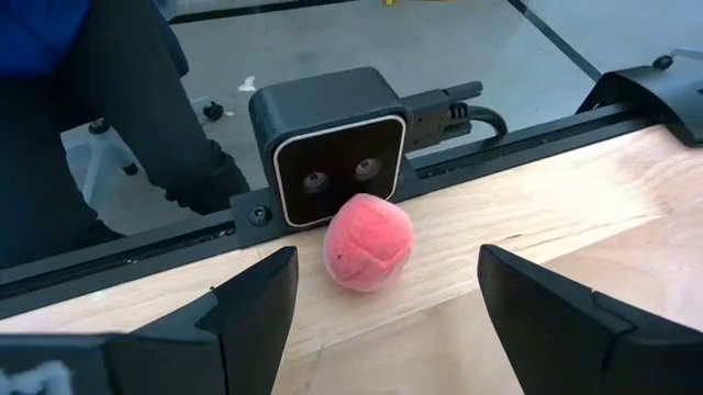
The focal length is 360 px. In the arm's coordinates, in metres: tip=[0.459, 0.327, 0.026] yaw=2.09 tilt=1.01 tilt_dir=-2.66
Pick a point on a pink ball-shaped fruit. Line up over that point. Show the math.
Pink ball-shaped fruit: pixel (370, 241)
Where the gripper would land: (384, 268)
Gap right in the image ≈ -0.005 m
Gap up in the image ≈ 0.007 m
Image right, in the arm's axes = (cos(yaw), sin(yaw)) = (cos(2.09), sin(2.09)) = (-0.496, 0.868)
Image up, in the arm's axes = (-sin(yaw), cos(yaw)) = (-0.868, -0.496)
Move = gap right * image right + gap up * image up = -0.005 * (-0.496, 0.868) + 0.007 * (-0.868, -0.496) = (-0.004, -0.008) m
Goal = tip + move = (0.459, 0.327) + (-0.004, -0.008) = (0.455, 0.319) m
Distance to move = sqrt((-0.004)^2 + (-0.008)^2) = 0.009 m
Lined up before moving (within 0.02 m)? 0.009 < 0.02, so yes
